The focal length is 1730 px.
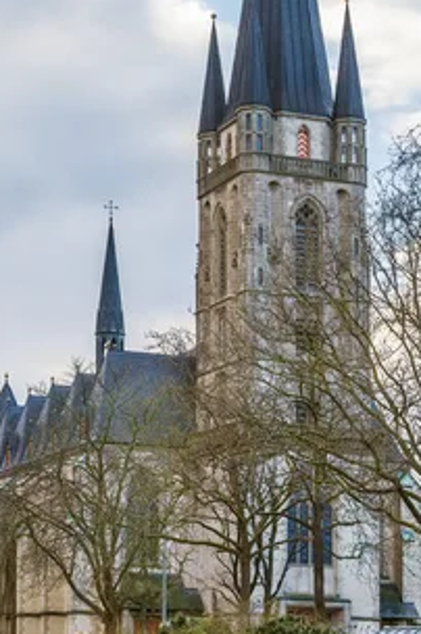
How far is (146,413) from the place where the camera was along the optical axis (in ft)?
206

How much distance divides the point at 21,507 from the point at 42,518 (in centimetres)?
100

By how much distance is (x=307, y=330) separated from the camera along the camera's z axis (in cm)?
3669

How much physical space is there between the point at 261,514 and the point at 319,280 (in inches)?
450

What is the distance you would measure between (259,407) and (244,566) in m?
9.99

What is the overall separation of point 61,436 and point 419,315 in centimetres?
3704

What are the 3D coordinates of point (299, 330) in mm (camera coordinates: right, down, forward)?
(1888, 286, 36967)

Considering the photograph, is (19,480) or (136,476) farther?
(19,480)

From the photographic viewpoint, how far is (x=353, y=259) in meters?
41.1

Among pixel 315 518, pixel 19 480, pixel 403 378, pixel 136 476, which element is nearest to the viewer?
pixel 403 378

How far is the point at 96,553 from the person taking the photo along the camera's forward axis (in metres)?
58.9

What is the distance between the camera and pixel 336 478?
38008 millimetres

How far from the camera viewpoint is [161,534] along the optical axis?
159ft

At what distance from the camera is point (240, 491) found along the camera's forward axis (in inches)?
1870

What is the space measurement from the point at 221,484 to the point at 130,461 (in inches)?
206

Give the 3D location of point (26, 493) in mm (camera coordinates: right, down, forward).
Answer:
(-6555, 6253, 61480)

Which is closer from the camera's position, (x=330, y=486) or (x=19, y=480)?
(x=330, y=486)

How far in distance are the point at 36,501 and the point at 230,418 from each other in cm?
2804

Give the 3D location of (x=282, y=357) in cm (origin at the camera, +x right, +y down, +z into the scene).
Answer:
(154, 87, 3727)

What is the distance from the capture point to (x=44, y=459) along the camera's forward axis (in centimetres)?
6630

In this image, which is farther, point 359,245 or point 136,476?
point 136,476

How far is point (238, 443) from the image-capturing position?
37482 mm

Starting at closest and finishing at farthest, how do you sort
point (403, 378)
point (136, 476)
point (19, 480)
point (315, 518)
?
point (403, 378), point (315, 518), point (136, 476), point (19, 480)
